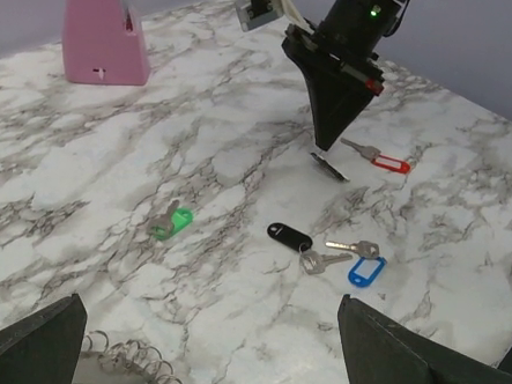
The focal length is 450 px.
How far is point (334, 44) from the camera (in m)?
0.41
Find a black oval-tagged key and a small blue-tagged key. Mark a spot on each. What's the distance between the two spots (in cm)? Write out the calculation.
Black oval-tagged key: at (281, 233), depth ~ 45.2 cm
Small blue-tagged key: at (366, 270), depth ~ 43.2 cm
Difference across the image ~ 8.8 cm
Depth difference = 45.2 - 43.2 = 2.0 cm
Straight-line distance = sqrt(difference across the image**2 + depth difference**2) = sqrt(8.8**2 + 2.0**2) = 9.0 cm
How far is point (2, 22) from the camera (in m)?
0.62
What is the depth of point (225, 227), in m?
0.46
